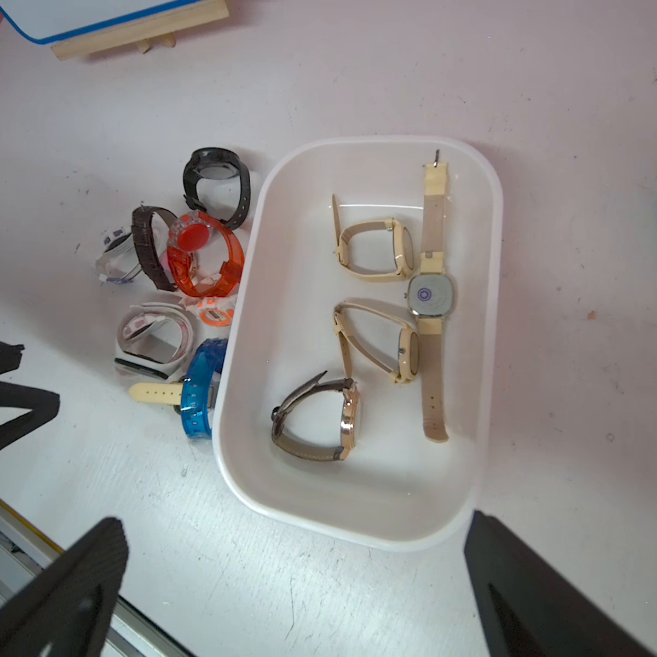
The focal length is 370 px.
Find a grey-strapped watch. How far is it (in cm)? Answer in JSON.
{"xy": [349, 414], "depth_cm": 25.8}
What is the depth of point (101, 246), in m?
0.389
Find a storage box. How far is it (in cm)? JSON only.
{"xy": [390, 495], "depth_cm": 26.0}
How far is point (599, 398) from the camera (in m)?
0.249
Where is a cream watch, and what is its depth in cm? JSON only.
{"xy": [399, 249], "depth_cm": 27.3}
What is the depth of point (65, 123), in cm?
45.0
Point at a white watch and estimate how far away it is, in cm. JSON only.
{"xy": [139, 363], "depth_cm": 32.3}
